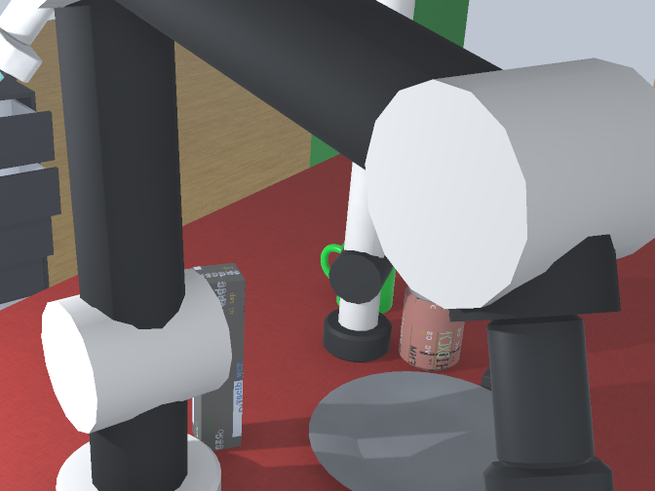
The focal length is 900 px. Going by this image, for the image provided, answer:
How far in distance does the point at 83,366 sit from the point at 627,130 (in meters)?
0.447

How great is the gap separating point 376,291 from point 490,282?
0.614 meters

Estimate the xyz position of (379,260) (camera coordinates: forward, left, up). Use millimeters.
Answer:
(1019, -59, -17)

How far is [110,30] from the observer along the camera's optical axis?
2.034 feet

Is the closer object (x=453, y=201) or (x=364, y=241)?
(x=453, y=201)

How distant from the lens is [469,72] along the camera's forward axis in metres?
0.444

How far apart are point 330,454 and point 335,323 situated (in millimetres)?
219

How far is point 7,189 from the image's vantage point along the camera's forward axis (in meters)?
2.114

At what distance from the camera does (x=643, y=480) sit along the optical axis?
0.888 meters

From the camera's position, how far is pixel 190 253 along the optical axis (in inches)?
51.10

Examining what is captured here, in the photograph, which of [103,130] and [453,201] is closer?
[453,201]

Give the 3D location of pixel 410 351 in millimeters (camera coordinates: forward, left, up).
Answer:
(1044, -97, -123)

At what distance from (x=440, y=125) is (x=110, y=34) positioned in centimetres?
30.5

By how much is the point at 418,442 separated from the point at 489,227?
562mm

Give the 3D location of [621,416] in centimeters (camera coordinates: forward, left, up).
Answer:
(98.7, -32.4, -18.9)

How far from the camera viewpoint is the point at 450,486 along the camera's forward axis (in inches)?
33.76

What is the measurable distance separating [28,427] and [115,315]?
28.5cm

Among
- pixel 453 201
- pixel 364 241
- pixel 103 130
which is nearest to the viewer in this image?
pixel 453 201

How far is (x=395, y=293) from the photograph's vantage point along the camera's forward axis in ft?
4.013

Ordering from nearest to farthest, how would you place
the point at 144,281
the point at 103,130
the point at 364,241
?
the point at 103,130
the point at 144,281
the point at 364,241

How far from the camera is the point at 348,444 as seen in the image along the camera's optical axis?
0.902 meters

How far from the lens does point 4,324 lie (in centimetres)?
108.9

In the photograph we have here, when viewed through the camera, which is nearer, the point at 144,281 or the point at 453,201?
the point at 453,201
